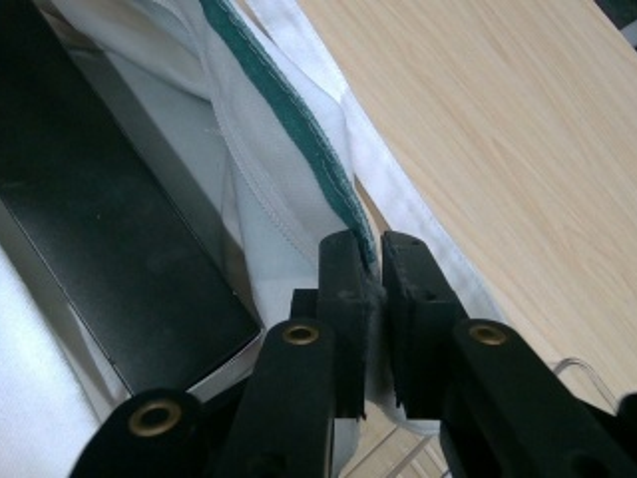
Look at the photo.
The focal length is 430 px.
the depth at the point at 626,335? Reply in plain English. In this image, the depth of the point at 626,335 is roughly 26.2 centimetres.
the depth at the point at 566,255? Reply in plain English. In this image, the depth of the point at 566,255 is roughly 26.7 centimetres.
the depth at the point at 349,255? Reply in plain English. In this image, the depth of the point at 349,255 is roughly 9.3 centimetres.
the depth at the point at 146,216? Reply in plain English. In this image, the depth of the point at 146,216 is roughly 16.2 centimetres.
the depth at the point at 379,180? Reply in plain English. In this image, the depth of the point at 379,180 is roughly 24.4 centimetres.
